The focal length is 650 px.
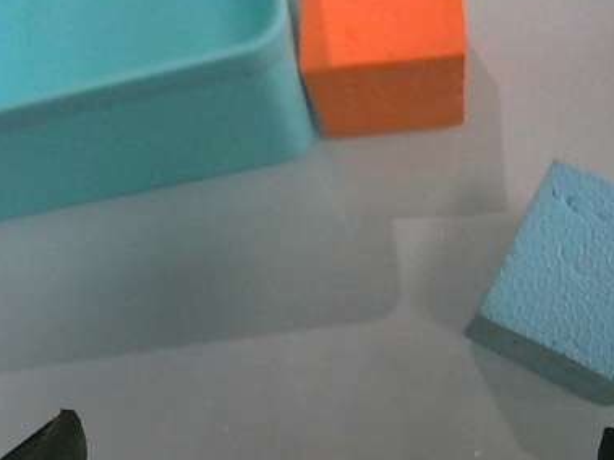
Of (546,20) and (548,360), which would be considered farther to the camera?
(546,20)

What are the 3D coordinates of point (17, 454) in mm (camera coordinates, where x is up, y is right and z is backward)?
(-30, -39, -83)

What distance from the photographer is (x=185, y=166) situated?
0.291 meters

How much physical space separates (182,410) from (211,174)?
4.31 inches

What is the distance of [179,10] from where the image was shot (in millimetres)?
344

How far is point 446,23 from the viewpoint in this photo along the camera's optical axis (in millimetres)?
241

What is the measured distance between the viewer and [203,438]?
276mm

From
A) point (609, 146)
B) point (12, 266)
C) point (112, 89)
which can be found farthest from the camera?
point (12, 266)

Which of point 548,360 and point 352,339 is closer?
point 548,360

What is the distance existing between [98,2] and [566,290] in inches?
11.21

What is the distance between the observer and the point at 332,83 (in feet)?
0.835

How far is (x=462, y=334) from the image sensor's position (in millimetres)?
267

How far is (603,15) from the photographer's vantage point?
29.9 centimetres

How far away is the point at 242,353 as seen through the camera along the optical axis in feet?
0.932

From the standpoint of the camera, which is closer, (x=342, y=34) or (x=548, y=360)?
(x=548, y=360)

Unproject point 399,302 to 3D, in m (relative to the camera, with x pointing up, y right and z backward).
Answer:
(-0.031, 0.039, -0.277)

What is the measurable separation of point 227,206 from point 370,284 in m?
0.078

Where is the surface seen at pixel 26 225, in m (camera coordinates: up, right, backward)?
(0.002, -0.144, -0.329)

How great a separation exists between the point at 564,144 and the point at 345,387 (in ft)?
0.454

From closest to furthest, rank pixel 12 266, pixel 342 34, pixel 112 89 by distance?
pixel 112 89 < pixel 342 34 < pixel 12 266

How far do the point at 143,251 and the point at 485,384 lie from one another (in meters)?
0.168

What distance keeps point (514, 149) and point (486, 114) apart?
0.021 m

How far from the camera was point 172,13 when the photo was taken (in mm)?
344
